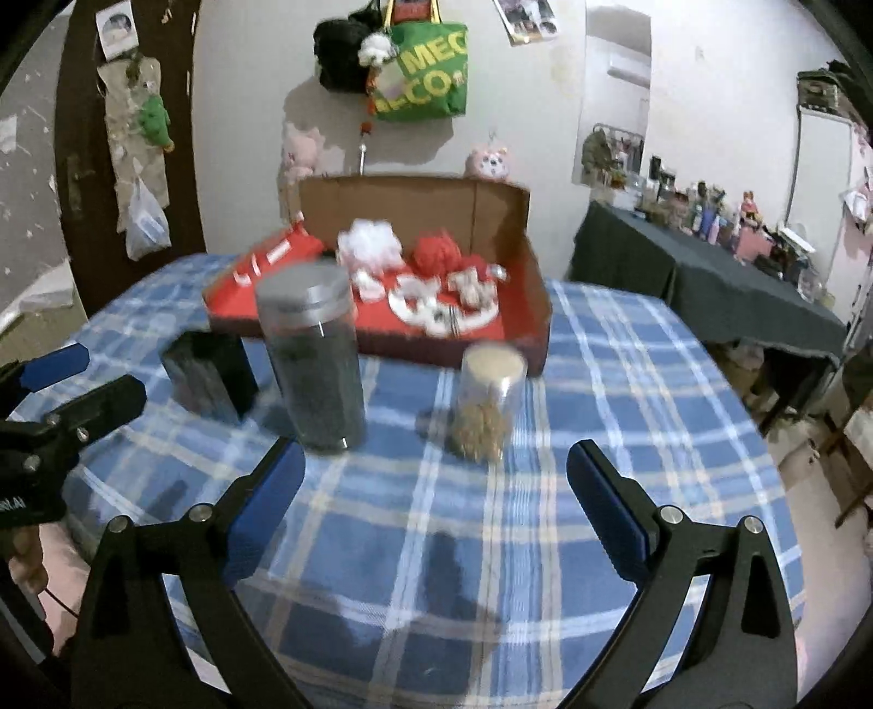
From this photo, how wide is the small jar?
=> 4.0 cm
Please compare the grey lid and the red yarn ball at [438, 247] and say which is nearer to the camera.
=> The grey lid
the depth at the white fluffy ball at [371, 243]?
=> 42.5 cm
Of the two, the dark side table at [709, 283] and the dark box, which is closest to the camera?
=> The dark box
